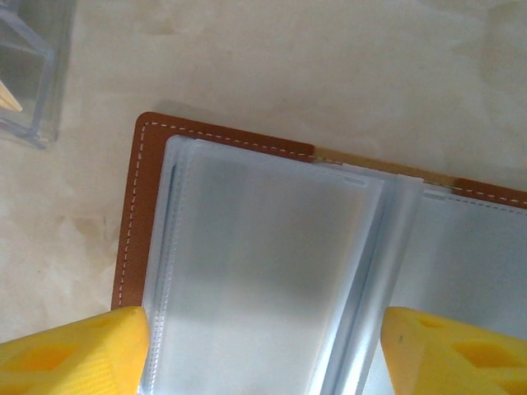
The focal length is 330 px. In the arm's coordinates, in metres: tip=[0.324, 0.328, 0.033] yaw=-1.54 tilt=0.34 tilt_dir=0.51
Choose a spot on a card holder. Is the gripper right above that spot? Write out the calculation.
Card holder: pixel (132, 213)
Going straight down, the gripper lands at: (271, 303)
Error right in the picture ≈ -0.047 m
Error up in the picture ≈ 0.029 m
Picture right, in the arm's axes = (cos(yaw), sin(yaw)) = (cos(-1.54), sin(-1.54)) = (0.031, -1.000)
Picture up, in the arm's axes = (-sin(yaw), cos(yaw)) = (1.000, 0.031)
Move = error right × picture right + error up × picture up = -0.047 × (0.031, -1.000) + 0.029 × (1.000, 0.031) = (0.028, 0.048) m
Goal = tip + move = (0.324, 0.328) + (0.028, 0.048) = (0.352, 0.376) m
Length of the move = √(0.028² + 0.048²) = 0.056 m
Lined up (within 0.02 m)? 0.056 ≥ 0.02, so no
